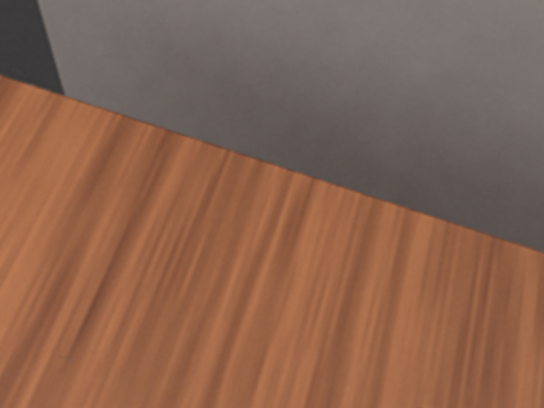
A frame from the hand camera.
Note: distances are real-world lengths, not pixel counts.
distance the point at (119, 239) and the point at (401, 341)
11.5 cm.
Determine whether the point at (436, 145) is positioned at a distance of less than 20 cm from the camera.
No.
Between the point at (237, 97) and the point at (307, 275), which is further from where the shot was taken?
The point at (237, 97).
Are the camera and the point at (401, 341) separated by more than 10 cm?
Yes.
If you measured straight from the point at (71, 326) to the point at (237, 97) with a ruler, what would you get?
25.4 cm.
